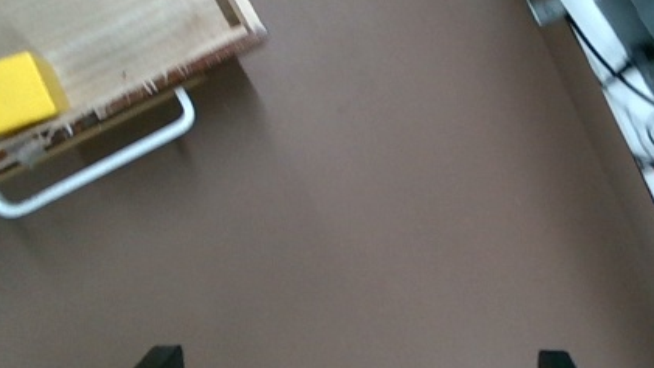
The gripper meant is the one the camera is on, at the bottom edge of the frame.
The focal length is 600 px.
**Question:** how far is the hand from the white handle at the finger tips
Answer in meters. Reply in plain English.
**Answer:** Estimated at 0.413 metres.

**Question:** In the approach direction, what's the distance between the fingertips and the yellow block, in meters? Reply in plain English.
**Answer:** 0.279 metres ahead.

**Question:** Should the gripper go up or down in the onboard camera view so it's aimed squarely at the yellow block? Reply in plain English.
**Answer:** Up, in its own frame.

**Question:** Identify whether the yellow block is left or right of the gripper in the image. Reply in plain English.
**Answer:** The answer is left.

